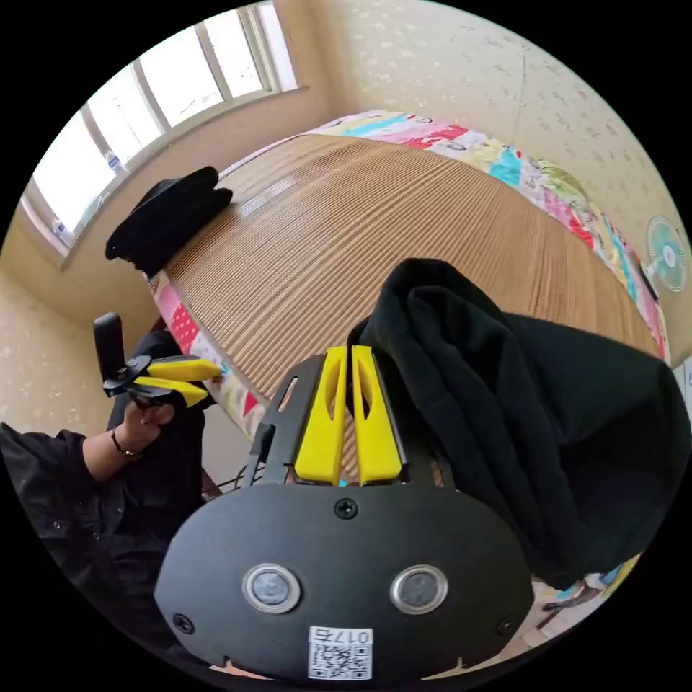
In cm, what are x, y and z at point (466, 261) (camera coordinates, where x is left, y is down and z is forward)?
(-19.9, -15.5, 28.3)

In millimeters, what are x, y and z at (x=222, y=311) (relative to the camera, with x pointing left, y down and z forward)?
(216, -75, 310)

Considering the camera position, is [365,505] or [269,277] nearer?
[365,505]

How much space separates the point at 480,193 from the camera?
1.187 feet

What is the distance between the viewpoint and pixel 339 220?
1.155ft

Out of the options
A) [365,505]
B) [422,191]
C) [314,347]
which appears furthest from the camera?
[422,191]

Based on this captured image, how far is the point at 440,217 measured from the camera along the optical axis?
1.075 ft

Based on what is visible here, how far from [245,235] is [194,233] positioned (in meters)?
0.223

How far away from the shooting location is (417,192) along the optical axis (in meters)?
0.364

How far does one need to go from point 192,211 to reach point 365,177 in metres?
0.474

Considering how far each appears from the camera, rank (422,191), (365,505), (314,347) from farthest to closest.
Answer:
(422,191), (314,347), (365,505)

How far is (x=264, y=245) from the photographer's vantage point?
35.5 cm

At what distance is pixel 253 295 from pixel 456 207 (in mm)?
458

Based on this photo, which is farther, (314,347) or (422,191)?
(422,191)

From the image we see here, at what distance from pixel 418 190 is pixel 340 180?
202 mm

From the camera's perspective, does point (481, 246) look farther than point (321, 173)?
No

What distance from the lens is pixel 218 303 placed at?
1.040 ft

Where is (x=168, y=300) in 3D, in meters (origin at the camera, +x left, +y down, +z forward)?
(0.415, -0.124, 0.354)

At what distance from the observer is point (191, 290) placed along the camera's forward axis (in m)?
0.342

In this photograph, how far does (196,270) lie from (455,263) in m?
0.529

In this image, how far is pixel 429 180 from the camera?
15.22 inches

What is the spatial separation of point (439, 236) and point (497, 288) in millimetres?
140

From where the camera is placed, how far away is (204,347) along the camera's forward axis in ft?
0.954
